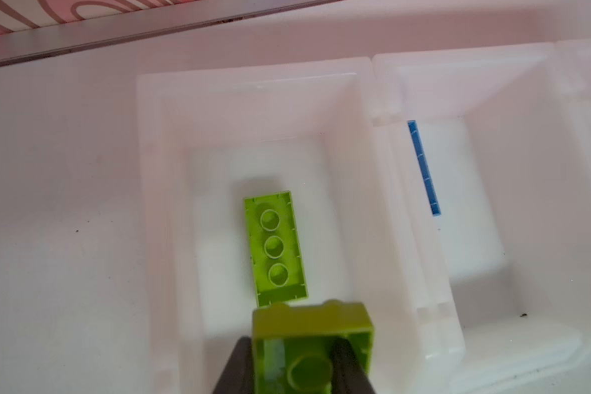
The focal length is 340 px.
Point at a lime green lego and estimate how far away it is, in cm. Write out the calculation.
Position in the image: (271, 221)
Opposite edges: (250, 252), (298, 245)
Size in pixels = √((298 − 250)² + (252 − 245)²) = 49 px
Real size ≈ 3.0 cm
Depth = focal length × real size / size in pixels = 340 × 3.0 / 49 = 20.8 cm
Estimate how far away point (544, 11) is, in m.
0.325
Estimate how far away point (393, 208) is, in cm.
16.2
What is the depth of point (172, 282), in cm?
14.1
